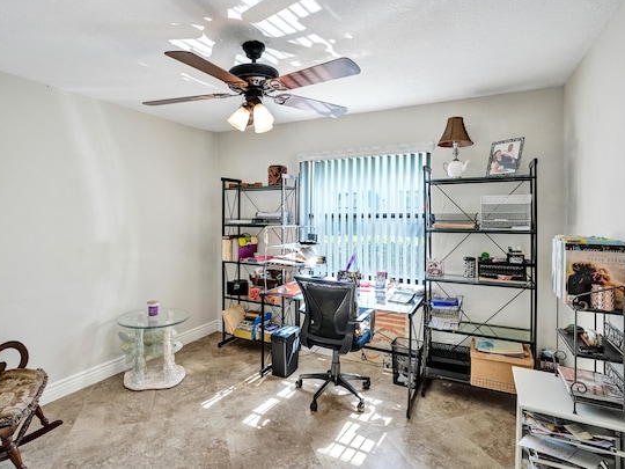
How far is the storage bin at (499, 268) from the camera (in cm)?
278.1
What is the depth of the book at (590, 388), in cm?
177.1
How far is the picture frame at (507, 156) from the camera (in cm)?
282.0
